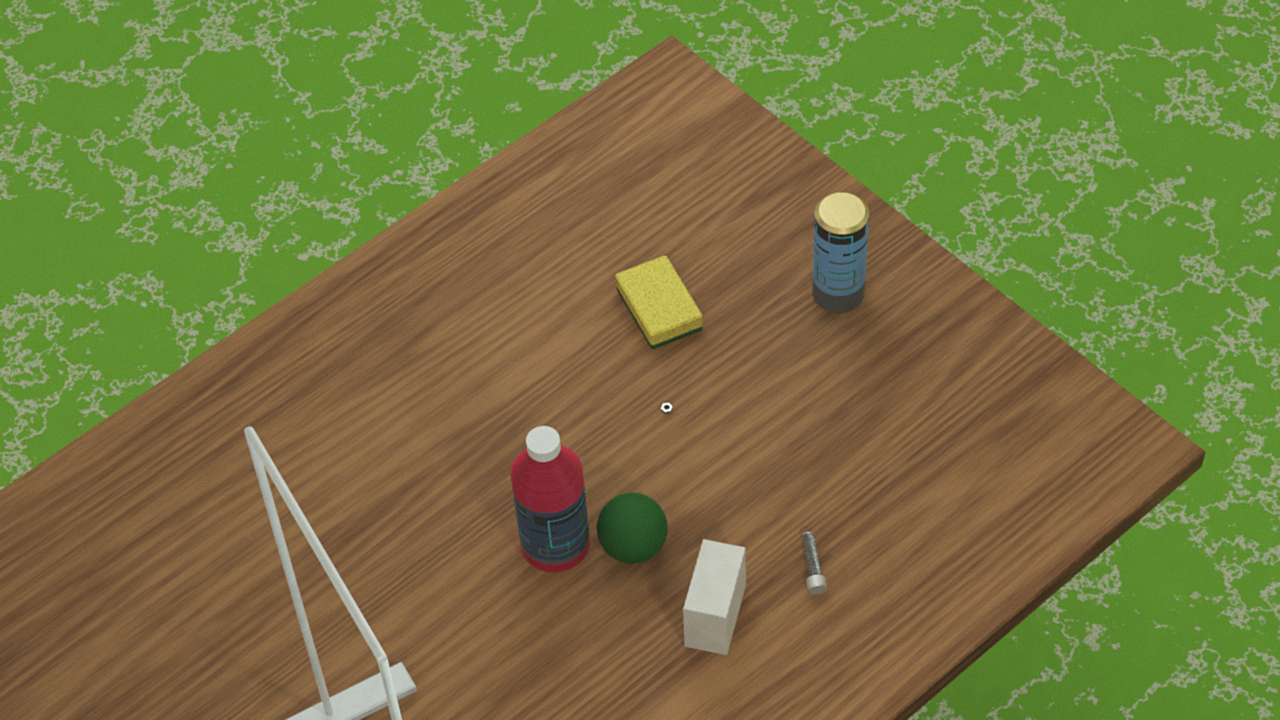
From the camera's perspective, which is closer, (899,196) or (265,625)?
(265,625)

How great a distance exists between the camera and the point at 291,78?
12.221 ft

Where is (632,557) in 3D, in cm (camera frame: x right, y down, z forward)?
(-0.7, 18.4, 230.5)

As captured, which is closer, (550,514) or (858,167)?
(550,514)

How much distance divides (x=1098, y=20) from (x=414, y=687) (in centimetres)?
190.6

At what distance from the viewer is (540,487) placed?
2237 millimetres

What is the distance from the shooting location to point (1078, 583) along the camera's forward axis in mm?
3152

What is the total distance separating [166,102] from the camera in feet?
12.156

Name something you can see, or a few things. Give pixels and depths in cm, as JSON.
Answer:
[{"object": "bolt", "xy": [813, 566], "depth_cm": 231.6}, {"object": "ball", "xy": [632, 528], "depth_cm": 229.2}]

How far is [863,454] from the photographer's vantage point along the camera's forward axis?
240.6cm

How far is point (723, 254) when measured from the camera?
2.561 metres

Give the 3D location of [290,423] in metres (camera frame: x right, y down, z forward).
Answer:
(-0.346, 0.063, 2.453)

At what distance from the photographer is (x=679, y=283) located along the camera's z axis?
2.508 meters

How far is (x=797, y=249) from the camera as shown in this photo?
2.561 metres

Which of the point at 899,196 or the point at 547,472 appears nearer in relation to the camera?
the point at 547,472

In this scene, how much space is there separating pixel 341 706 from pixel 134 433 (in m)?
0.391

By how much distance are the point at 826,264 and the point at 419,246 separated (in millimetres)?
435

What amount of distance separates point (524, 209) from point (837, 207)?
36.6 cm
